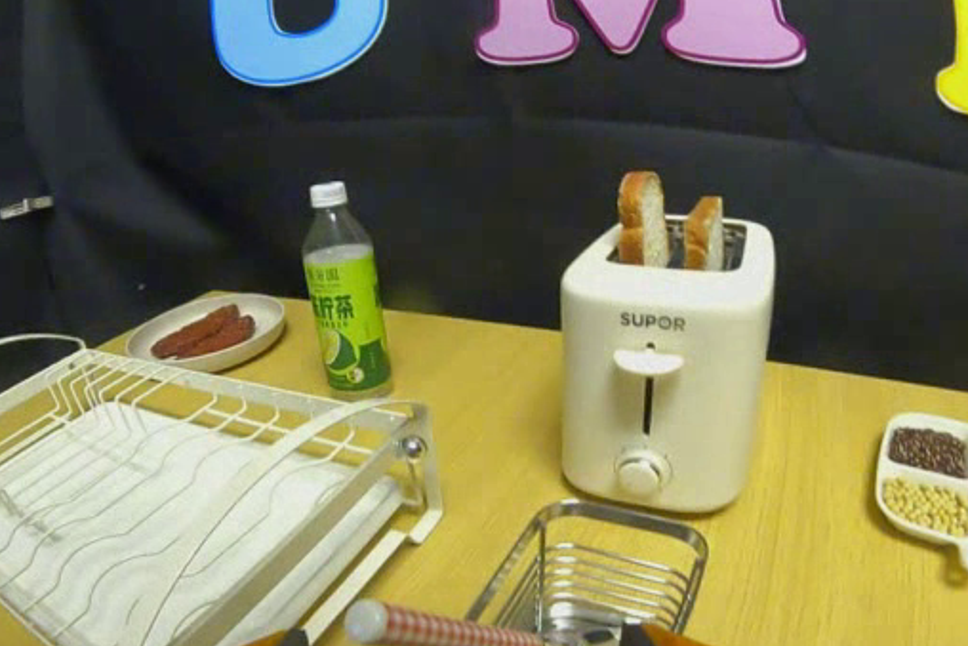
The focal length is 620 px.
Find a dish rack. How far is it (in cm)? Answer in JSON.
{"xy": [151, 496], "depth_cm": 42.2}
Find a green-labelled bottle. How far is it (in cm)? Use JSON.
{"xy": [338, 254], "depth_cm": 48.8}
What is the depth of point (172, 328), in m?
0.74
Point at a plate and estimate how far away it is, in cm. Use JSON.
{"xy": [262, 305], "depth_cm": 76.0}
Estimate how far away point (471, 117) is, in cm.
64.3
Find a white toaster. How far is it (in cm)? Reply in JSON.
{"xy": [667, 330], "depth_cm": 31.9}
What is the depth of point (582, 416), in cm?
37.7
